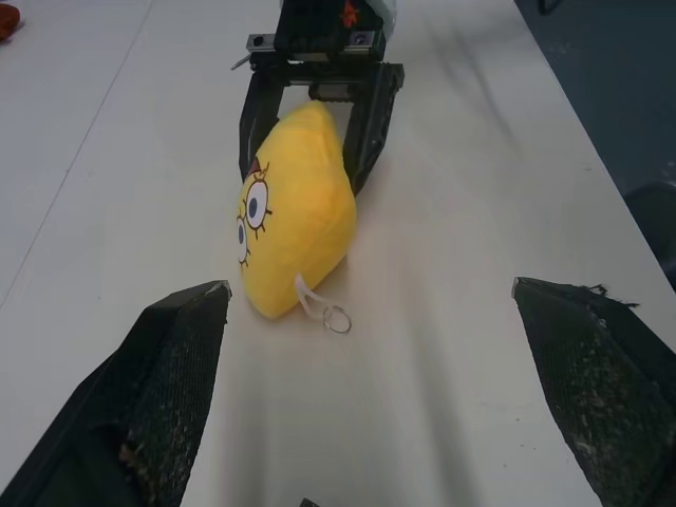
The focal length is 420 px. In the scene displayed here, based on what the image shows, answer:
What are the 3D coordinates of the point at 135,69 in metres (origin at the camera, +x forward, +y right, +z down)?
(0.423, -0.208, -0.192)

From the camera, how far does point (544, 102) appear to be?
0.985 feet

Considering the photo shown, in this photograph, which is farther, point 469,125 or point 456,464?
point 469,125

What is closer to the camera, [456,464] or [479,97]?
[456,464]

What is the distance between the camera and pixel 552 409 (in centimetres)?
8.6

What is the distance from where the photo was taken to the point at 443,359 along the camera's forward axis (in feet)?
0.70

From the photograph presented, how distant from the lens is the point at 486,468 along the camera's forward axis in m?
0.18

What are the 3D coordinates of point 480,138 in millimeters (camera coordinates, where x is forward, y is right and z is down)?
(290, 99, -82)

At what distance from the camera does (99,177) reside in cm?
34.4

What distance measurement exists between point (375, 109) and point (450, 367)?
13.5 centimetres

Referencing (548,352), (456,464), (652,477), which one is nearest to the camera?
(652,477)

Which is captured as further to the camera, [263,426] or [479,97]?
[479,97]

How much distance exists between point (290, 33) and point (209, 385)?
193 mm

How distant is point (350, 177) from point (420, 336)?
0.09 meters

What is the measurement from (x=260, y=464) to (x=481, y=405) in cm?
11.0

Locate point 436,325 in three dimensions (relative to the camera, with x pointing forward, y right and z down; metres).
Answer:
(0.223, 0.053, 0.038)

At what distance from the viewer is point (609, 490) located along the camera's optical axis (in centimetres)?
6.9

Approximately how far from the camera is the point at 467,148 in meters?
0.29

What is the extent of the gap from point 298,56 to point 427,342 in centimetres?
16.7

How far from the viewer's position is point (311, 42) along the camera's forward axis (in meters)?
0.21

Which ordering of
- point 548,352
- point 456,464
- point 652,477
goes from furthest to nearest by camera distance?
point 456,464
point 548,352
point 652,477

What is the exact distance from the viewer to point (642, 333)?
0.07 meters

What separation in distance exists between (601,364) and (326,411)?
15.9 cm
